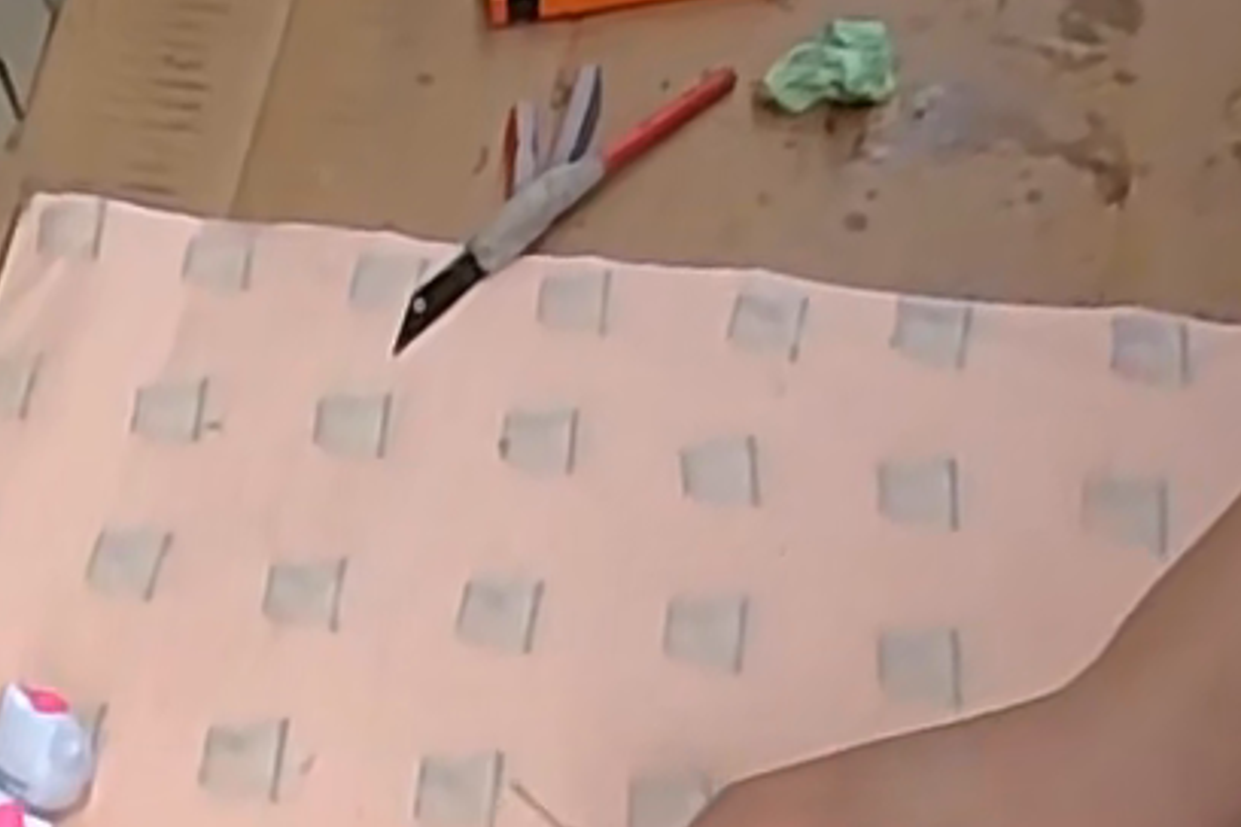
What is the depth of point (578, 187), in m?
0.467
